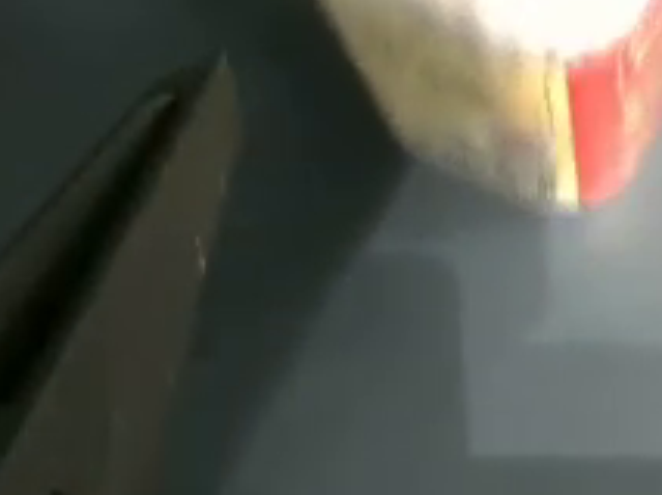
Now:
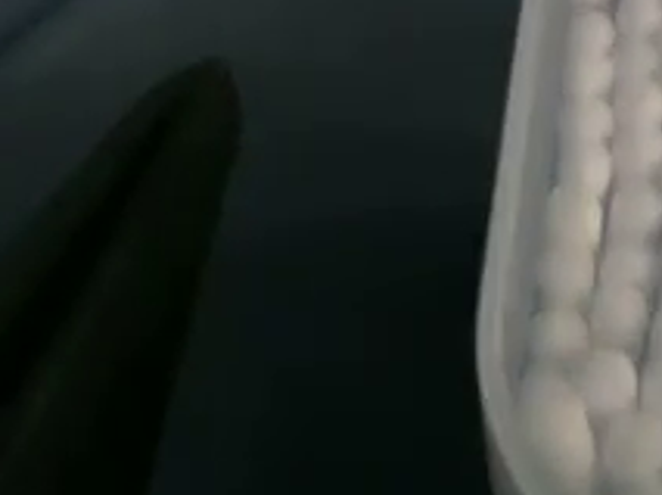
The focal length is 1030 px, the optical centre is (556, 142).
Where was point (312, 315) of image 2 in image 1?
out of view
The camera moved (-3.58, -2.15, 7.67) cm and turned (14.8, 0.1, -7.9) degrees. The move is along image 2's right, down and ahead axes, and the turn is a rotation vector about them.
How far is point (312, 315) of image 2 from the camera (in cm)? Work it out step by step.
Same point in image 1: out of view, so can't triangulate
Depth ≈ 16.4 cm
